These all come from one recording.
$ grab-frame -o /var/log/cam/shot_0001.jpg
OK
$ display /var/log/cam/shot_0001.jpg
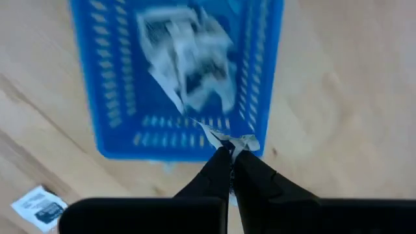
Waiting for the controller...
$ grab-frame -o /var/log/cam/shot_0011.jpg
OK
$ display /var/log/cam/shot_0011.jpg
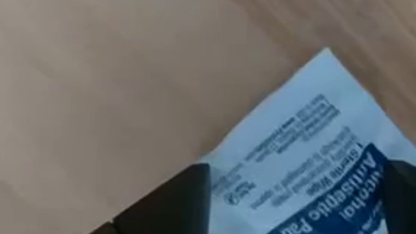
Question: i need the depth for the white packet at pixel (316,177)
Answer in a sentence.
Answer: Relative to the camera, the white packet at pixel (316,177) sits at a depth of 9.9 centimetres.

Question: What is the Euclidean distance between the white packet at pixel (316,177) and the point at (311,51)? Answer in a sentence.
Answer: A straight line from the white packet at pixel (316,177) to the point at (311,51) would be 2.7 centimetres long.

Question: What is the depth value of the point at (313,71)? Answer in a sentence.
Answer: Along the camera's viewing axis, the point at (313,71) is 9.3 centimetres out.

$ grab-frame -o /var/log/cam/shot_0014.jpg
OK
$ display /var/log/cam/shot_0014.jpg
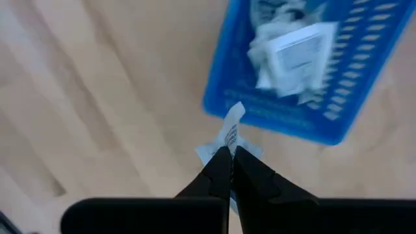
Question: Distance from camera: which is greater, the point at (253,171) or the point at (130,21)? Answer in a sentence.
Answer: Of the two, the point at (253,171) and the point at (130,21), the farther is the point at (130,21).

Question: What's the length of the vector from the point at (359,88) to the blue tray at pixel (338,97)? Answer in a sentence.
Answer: The vector from the point at (359,88) to the blue tray at pixel (338,97) has a length of 1.9 centimetres.

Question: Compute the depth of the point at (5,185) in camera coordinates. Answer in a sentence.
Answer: The distance from the camera to the point at (5,185) is 24.9 centimetres.

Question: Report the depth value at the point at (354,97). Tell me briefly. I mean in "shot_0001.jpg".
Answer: The point at (354,97) sits 18.9 centimetres from the camera.

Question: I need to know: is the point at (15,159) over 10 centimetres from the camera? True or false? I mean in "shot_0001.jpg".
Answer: True

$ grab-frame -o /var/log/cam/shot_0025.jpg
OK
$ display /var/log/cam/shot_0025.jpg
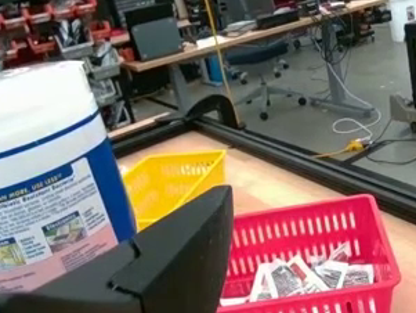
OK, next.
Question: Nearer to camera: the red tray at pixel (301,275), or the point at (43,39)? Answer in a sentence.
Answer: Looking at the red tray at pixel (301,275) and the point at (43,39), what sits nearer the lens is the red tray at pixel (301,275).

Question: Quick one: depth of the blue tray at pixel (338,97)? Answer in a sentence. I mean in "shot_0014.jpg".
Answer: The camera is separated from the blue tray at pixel (338,97) by 18.6 centimetres.

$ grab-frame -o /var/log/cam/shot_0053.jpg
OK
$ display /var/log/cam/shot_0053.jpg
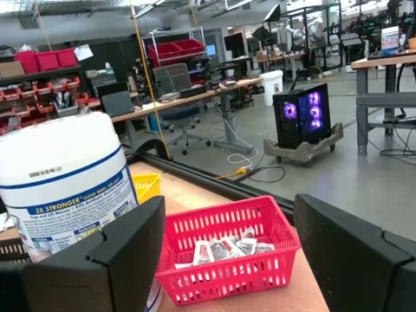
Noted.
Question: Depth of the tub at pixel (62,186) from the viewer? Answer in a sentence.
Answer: The range from the camera to the tub at pixel (62,186) is 18.3 centimetres.

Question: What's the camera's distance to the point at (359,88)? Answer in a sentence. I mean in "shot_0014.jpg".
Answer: The camera sees the point at (359,88) at a depth of 16.9 centimetres.

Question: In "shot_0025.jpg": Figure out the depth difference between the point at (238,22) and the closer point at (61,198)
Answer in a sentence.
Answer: The camera's distance to the point at (238,22) is greater than its distance to the point at (61,198) by 239.8 centimetres.

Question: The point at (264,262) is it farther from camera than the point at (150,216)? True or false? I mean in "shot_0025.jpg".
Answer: False

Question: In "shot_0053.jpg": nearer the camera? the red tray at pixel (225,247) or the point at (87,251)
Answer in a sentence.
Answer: In the depth comparison of the red tray at pixel (225,247) and the point at (87,251), the closer one is the point at (87,251).

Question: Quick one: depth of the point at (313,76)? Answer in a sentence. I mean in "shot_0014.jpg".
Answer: The distance from the camera to the point at (313,76) is 17.6 centimetres.

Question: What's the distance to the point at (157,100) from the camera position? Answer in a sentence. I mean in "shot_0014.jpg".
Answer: The distance from the camera to the point at (157,100) is 21.3 centimetres.

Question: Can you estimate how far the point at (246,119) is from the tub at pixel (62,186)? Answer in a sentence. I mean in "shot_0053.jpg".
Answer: The straight-line distance between the tub at pixel (62,186) and the point at (246,119) is 413.1 centimetres.

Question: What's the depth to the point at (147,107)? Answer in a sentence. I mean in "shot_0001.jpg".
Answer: The z-distance from the camera to the point at (147,107) is 19.0 centimetres.

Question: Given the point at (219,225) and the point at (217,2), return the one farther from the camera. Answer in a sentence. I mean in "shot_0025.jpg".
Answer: Depth comparison of the point at (219,225) and the point at (217,2): the farther is the point at (217,2).

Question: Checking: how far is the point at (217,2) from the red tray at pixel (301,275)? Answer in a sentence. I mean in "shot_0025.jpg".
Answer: A straight line from the point at (217,2) to the red tray at pixel (301,275) would be 263.6 centimetres long.

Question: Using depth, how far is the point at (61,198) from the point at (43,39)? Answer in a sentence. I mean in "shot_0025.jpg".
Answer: Measured point to point, the point at (61,198) and the point at (43,39) are 192.2 centimetres apart.

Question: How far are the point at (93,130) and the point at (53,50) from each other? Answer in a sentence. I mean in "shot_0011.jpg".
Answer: A string stretched from the point at (93,130) to the point at (53,50) would measure 1.9 centimetres.

